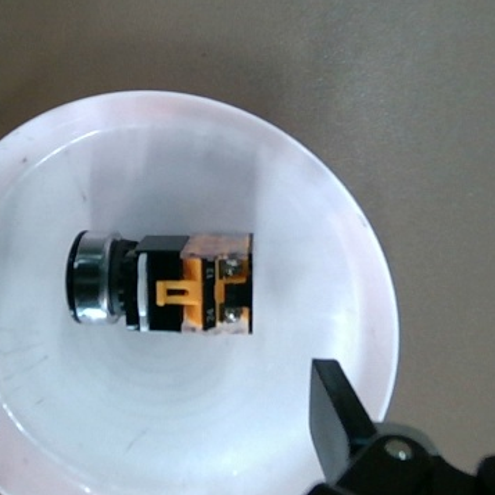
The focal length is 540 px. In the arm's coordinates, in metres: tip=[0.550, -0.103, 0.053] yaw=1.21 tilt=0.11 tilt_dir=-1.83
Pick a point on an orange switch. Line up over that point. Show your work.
Orange switch: at (162, 284)
Spot straight below the gripper: (181, 303)
Offset right in the image ≈ -0.001 m
Offset up in the image ≈ 0.021 m
Image right, in the arm's axes = (cos(yaw), sin(yaw)) = (cos(1.21), sin(1.21)) = (0.353, 0.936)
Image up, in the arm's axes = (-sin(yaw), cos(yaw)) = (-0.936, 0.353)
Move = offset right · image right + offset up · image up = -0.001 · (0.353, 0.936) + 0.021 · (-0.936, 0.353) = (-0.020, 0.006) m
New position = tip + move = (0.550, -0.103) + (-0.020, 0.006) = (0.530, -0.097) m
Length of the move = √((-0.020)² + 0.006²) = 0.021 m
Lined up already (within 0.02 m)? 0.021 ≥ 0.02, so no
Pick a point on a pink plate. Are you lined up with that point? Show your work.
Pink plate: at (24, 216)
Spot straight below the gripper: (181, 303)
Offset right in the image ≈ -0.063 m
Offset up in the image ≈ 0.037 m
Image right, in the arm's axes = (cos(yaw), sin(yaw)) = (cos(1.21), sin(1.21)) = (0.353, 0.936)
Image up, in the arm's axes = (-sin(yaw), cos(yaw)) = (-0.936, 0.353)
Move = offset right · image right + offset up · image up = -0.063 · (0.353, 0.936) + 0.037 · (-0.936, 0.353) = (-0.057, -0.046) m
New position = tip + move = (0.550, -0.103) + (-0.057, -0.046) = (0.493, -0.149) m
Length of the move = √((-0.057)² + (-0.046)²) = 0.073 m
Lined up (within 0.02 m)? 0.073 ≥ 0.02, so no
